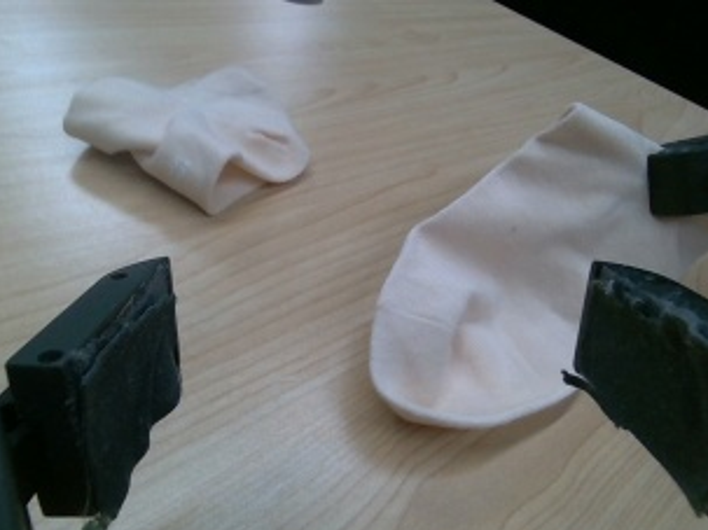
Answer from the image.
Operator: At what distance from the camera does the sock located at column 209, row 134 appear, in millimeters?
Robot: 204 millimeters.
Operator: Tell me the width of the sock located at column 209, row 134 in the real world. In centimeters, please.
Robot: 8.9 centimeters.
